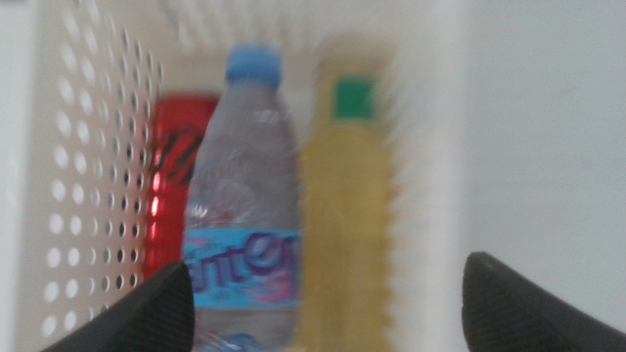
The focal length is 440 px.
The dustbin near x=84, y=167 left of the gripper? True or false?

True.

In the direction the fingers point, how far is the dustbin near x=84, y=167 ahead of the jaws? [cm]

Around 10.8 centimeters.

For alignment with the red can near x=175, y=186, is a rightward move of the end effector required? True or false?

False.

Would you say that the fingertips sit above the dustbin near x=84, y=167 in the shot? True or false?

False.

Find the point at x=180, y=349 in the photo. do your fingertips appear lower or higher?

Higher.

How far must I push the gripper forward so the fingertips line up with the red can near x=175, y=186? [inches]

Around 6.5 inches.

